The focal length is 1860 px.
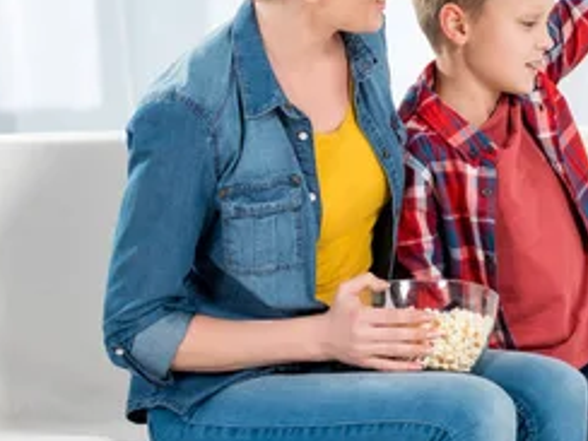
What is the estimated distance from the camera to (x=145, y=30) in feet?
9.55

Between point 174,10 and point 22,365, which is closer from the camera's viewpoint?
point 22,365

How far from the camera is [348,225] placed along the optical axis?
2010 mm

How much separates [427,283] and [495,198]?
31 cm

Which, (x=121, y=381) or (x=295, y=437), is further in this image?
(x=121, y=381)

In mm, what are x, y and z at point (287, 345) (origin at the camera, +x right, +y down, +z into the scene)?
(-6, 125, 1873)

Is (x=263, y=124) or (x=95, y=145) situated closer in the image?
(x=263, y=124)

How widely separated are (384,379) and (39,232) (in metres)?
0.60

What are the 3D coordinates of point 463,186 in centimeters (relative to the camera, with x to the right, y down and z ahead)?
(19, -4, 214)

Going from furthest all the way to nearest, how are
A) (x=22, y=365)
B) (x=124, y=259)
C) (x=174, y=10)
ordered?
(x=174, y=10) → (x=22, y=365) → (x=124, y=259)

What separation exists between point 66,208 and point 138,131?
46 centimetres

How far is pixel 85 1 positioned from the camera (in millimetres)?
2795

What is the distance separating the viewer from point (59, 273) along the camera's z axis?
7.60 feet

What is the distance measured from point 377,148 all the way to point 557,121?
1.05 feet

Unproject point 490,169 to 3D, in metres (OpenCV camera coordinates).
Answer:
(0.23, -0.06, 2.15)

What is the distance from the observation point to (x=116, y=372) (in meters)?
2.36

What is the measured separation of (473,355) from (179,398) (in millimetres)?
302

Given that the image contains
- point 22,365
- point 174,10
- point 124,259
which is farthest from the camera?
point 174,10

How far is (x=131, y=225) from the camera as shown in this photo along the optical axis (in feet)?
6.09

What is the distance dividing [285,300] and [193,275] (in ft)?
0.34

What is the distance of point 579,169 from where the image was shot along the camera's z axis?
7.29 feet

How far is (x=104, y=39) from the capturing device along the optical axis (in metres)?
2.83

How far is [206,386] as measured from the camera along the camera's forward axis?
75.6 inches
